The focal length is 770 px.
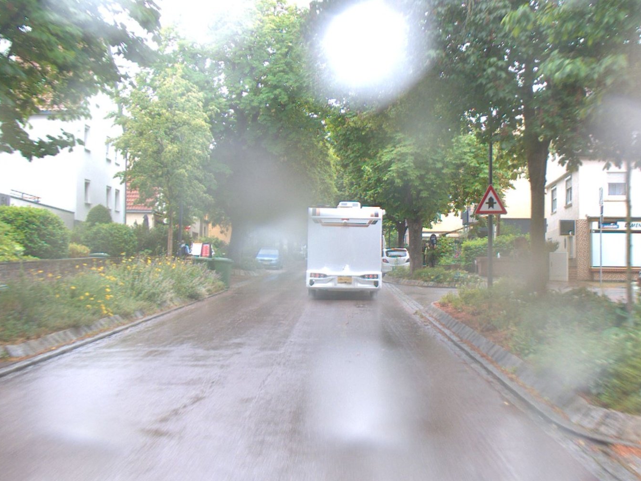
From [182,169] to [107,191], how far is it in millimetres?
20008

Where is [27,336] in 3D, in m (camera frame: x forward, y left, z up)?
(11.37, 4.22, -1.32)

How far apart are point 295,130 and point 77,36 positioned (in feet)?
85.4

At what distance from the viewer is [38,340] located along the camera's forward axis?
11290 mm

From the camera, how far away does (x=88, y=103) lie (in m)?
14.8

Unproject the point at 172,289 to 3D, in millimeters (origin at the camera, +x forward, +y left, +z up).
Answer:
(19495, 3691, -1162)

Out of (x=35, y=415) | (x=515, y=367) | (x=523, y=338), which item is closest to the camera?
(x=35, y=415)

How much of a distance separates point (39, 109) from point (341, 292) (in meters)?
11.3

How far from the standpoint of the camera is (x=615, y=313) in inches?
436

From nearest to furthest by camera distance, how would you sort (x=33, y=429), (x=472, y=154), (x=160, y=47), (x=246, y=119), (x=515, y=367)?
(x=33, y=429) → (x=515, y=367) → (x=160, y=47) → (x=472, y=154) → (x=246, y=119)

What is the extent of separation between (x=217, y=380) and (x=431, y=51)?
5483 mm

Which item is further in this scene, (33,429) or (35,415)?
(35,415)

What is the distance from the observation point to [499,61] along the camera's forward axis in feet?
38.5

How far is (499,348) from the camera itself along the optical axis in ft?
34.9

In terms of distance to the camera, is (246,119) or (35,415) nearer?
(35,415)

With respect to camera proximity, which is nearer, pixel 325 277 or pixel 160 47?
pixel 160 47

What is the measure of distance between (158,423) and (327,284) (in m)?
15.6

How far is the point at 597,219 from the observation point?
33752 millimetres

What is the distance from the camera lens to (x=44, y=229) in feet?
82.8

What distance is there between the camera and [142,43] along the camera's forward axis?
11.7m

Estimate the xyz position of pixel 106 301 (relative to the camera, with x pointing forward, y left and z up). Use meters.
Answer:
(15.24, 4.16, -1.12)

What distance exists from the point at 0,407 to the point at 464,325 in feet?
28.0

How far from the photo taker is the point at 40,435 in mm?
6435
